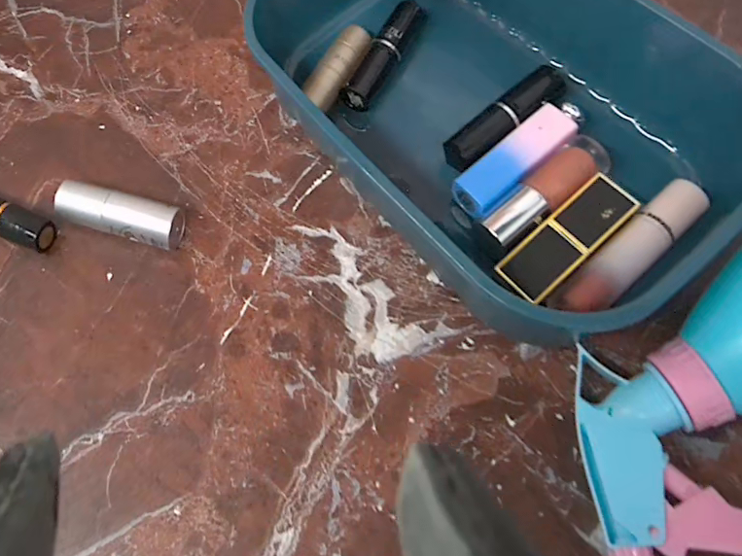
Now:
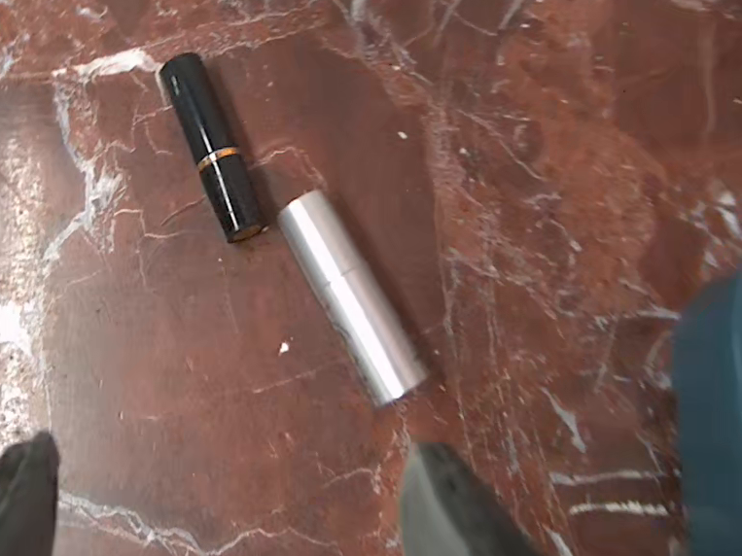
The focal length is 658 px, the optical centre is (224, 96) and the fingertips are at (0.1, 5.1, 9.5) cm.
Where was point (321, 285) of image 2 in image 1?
[103, 223]
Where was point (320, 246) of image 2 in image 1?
[88, 202]
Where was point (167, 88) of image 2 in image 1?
out of view
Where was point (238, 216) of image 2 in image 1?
[37, 233]
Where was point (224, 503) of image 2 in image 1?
[129, 377]
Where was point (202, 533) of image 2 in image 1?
[128, 403]
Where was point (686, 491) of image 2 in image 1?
[324, 151]
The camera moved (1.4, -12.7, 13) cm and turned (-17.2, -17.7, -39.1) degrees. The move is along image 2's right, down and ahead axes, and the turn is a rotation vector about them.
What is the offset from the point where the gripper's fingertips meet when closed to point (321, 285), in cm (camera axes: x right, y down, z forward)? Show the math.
Same point in image 1: (103, 223)
Lens distortion: small
With the camera's turn undone = (103, 223) rotated by (17.2, 17.7, 39.1) degrees = (308, 1)
Disparity in y = 1 - 285 = -284 px
Pixels from centre = 1 - 96 = -95 px
Depth = (focal length * move down - pixels from centre * move ahead) / disparity = (658 * (-12.7) - (-95) * 13) / (-284) = (-8356.6 - (-1235)) / (-284) = -7121.6 / (-284) = 25.1 cm
Right of the camera: about 3.7 cm
Down from the camera: about 6.7 cm
From the fingertips = (right, down, depth) - fingertips = (3.7, 6.7, 25.1) - (0.1, 5.1, 9.5) = (3.6, 1.6, 15.6) cm
Between the fingers? no
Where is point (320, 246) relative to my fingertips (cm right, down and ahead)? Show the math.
Same point in image 1: (88, 202)
Lens distortion: small
With the camera's turn undone = (88, 202) rotated by (17.2, 17.7, 39.1) degrees = (309, -25)
Disparity in y = -25 - 246 = -271 px
Pixels from centre = -25 - 96 = -121 px
Depth = (focal length * move down - pixels from centre * move ahead) / disparity = (658 * (-12.7) - (-121) * 13) / (-271) = (-8356.6 - (-1573)) / (-271) = -6783.6 / (-271) = 25.0 cm
Right of the camera: about 3.7 cm
Down from the camera: about 5.3 cm
From the fingertips = (right, down, depth) - fingertips = (3.7, 5.3, 25.0) - (0.1, 5.1, 9.5) = (3.6, 0.2, 15.5) cm
Between the fingers? no
